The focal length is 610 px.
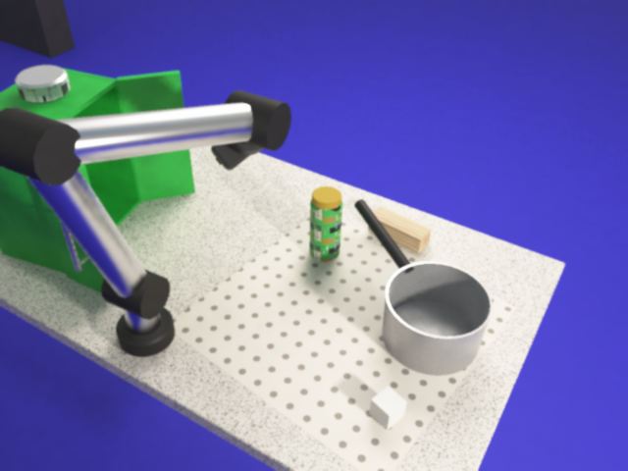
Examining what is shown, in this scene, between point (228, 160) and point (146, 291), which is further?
point (228, 160)

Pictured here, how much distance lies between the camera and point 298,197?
1.337 meters

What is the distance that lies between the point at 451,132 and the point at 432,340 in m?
1.997

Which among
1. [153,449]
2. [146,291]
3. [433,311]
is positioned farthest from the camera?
[153,449]

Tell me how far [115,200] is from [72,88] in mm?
278

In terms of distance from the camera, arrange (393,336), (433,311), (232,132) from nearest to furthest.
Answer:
1. (232,132)
2. (393,336)
3. (433,311)

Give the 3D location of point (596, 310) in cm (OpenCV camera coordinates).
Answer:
(90.1, 24.0, 194.7)

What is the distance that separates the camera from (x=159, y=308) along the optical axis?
963 millimetres

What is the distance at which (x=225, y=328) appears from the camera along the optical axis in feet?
3.438

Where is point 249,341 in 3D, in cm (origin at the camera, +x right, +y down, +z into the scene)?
(-10.8, 17.9, 102.6)

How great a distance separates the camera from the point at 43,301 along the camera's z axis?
3.566 ft

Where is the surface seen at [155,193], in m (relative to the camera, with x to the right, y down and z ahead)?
(-0.340, -0.090, 1.309)

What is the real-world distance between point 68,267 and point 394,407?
2.080 ft

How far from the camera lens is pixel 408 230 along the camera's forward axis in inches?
47.27

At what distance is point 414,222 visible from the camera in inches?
48.02

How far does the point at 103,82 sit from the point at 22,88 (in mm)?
140

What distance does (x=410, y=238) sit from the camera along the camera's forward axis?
3.920 ft

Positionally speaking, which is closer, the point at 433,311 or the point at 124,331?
the point at 124,331

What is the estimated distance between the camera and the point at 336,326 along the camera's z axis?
1056mm

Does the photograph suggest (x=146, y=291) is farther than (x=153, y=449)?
No

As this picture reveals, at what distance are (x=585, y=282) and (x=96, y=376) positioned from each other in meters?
1.576

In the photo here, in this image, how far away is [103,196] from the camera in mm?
1312

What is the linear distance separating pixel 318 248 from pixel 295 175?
0.991 feet
